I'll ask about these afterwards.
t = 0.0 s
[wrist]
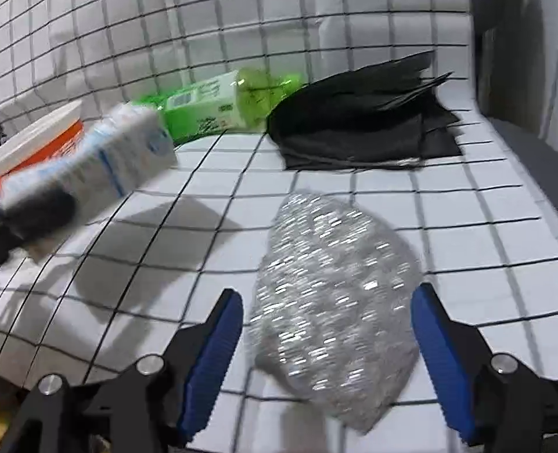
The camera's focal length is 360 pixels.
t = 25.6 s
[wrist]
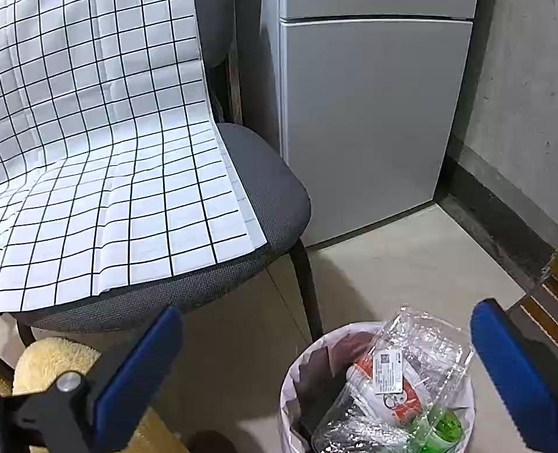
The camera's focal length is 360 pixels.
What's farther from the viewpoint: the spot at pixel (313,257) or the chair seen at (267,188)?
Probably the spot at pixel (313,257).
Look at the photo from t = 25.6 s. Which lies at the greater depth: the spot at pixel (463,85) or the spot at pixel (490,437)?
The spot at pixel (463,85) is farther.
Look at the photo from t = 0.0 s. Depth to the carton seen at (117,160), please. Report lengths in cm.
I'd estimate 16.9 cm.
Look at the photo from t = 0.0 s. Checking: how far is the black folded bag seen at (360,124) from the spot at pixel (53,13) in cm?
Somewhere around 41.9 cm.
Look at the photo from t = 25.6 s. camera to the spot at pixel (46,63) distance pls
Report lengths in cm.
Roughly 46.3 cm from the viewpoint.
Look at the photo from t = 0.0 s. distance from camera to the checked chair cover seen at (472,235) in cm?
Looks like 20.2 cm.
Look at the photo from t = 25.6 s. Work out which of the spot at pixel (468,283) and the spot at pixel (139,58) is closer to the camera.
The spot at pixel (139,58).
